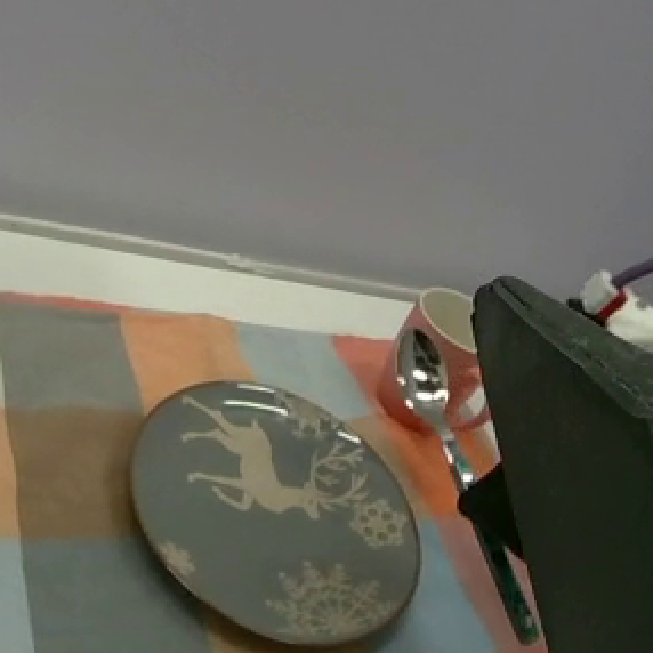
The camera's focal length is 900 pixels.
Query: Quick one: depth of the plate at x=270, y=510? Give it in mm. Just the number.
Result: 607
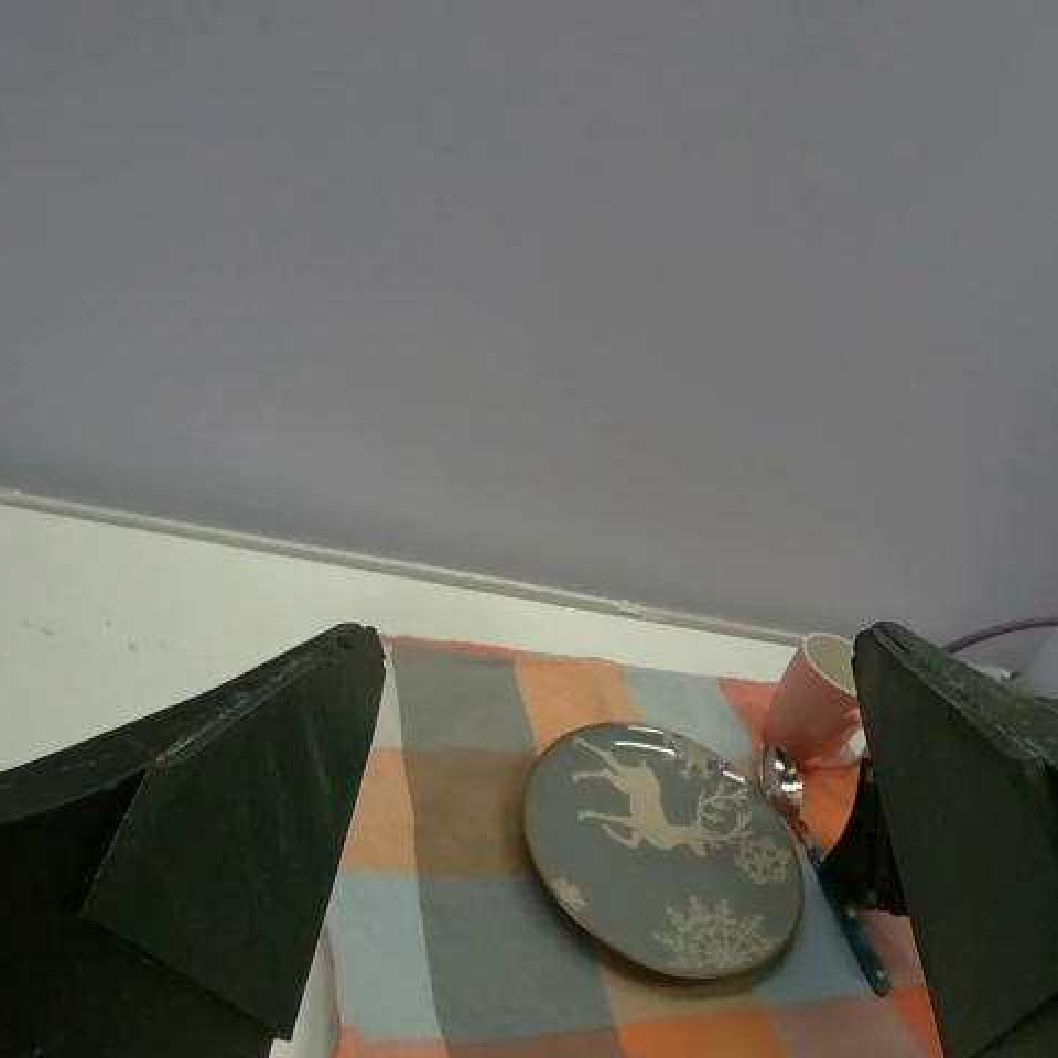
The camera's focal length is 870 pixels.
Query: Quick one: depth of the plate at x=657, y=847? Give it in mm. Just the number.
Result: 607
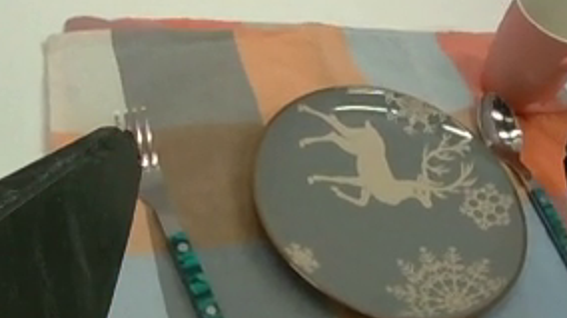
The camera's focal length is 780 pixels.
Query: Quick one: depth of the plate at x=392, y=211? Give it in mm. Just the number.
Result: 575
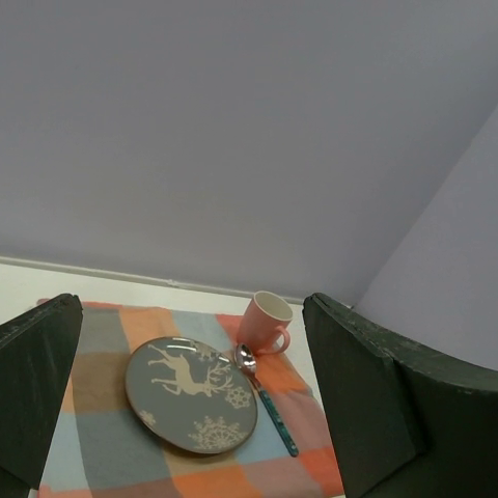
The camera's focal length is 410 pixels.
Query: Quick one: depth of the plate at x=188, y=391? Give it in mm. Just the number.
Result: 614
